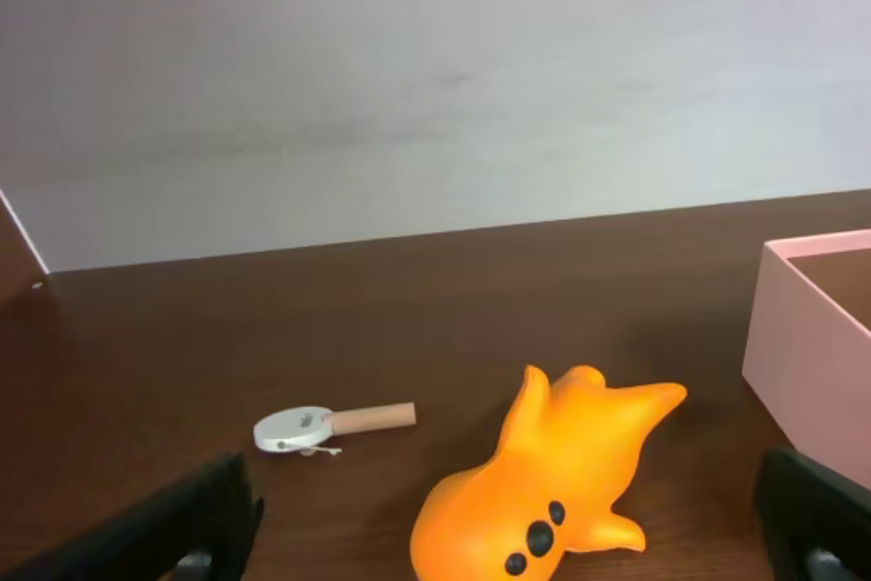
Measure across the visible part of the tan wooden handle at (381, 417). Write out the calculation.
True size: about 5.3 cm
Edge pixels: (332, 424), (415, 413)
Size in pixels = sqrt((415 - 332)^2 + (424 - 413)^2) = 84 px
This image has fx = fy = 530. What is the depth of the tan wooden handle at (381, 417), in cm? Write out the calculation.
Depth = focal length * true size / size in pixels = 530 * 5.3 / 84 = 33.4 cm
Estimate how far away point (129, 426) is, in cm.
37.4
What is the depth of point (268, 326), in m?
0.47
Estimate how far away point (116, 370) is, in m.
0.44
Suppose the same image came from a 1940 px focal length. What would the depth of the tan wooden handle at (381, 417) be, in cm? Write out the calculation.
Depth = focal length * true size / size in pixels = 1940 * 5.3 / 84 = 122.4 cm
